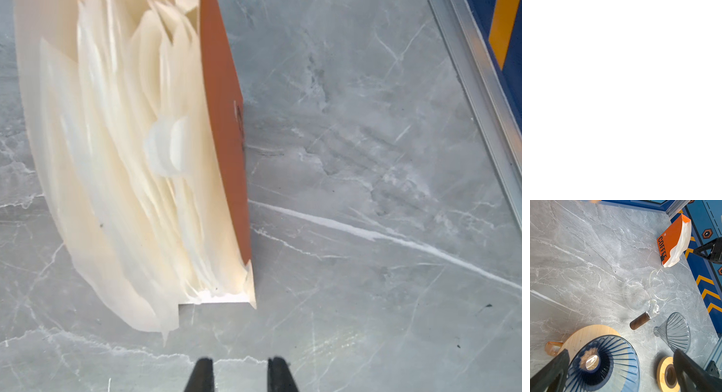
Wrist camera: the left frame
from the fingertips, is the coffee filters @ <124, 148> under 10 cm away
Yes
